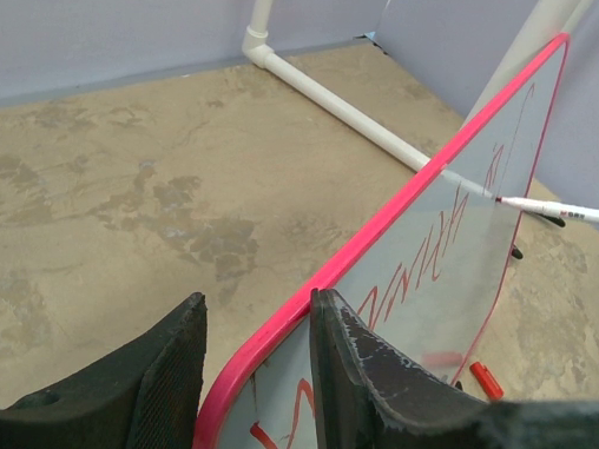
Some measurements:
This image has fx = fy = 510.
(1) how far apart point (340, 156) and point (374, 315)
Give it in inches.
Solution: Close to 19.6 in.
(2) Estimate the camera's range to point (374, 315). Give it in inches.
Solution: Looks like 8.2 in.
(3) Which has more distance from the camera: point (412, 258) or point (340, 156)?
Solution: Point (340, 156) is more distant.
(4) For this image, determine the depth of point (509, 127). Give it in inches.
Solution: That's 12.2 in.
(5) What's the camera depth reading for point (113, 58) (inches)?
Solution: Roughly 25.9 in.
(6) Work out how far point (113, 58) is from point (509, 127). Give it in inches.
Solution: That's roughly 21.1 in.
(7) What's the distance between point (265, 73) and point (412, 258) (inches)?
Solution: Just about 23.8 in.
(8) How far is point (265, 73) from where the picture was taken (inches)?
Solution: Its depth is about 30.2 in.
